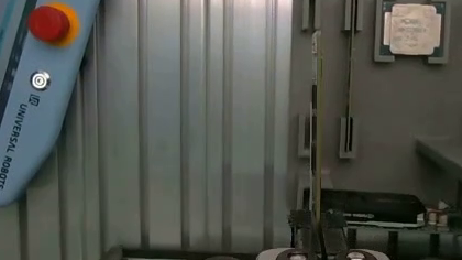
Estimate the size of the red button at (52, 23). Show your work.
Actual size ≈ 3.1 cm
Edges: (28, 23), (69, 23)
Size in the image = 69 − 28 = 41 px
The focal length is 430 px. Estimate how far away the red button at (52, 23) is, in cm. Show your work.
Depth = focal length × actual size ÷ size in the image = 430 × 3.1 ÷ 41 = 32.5 cm
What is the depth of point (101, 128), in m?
0.408
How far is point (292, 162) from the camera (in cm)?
40.1
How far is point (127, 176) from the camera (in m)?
0.411
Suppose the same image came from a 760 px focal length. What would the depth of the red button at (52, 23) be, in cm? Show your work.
Depth = focal length × actual size ÷ size in the image = 760 × 3.1 ÷ 41 = 57.5 cm
